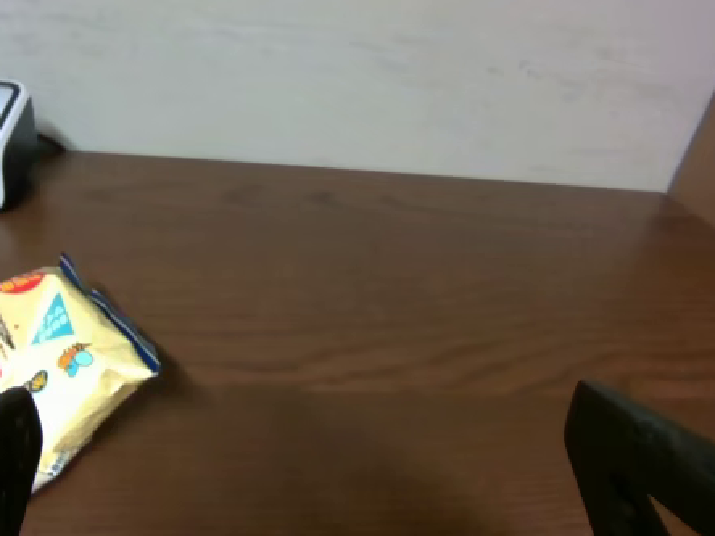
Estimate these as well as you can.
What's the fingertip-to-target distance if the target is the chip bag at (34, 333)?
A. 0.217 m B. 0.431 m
A

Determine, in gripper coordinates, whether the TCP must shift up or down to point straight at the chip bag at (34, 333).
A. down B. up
A

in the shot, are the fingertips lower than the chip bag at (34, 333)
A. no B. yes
B

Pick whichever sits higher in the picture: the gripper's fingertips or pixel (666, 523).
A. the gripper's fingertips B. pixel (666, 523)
A

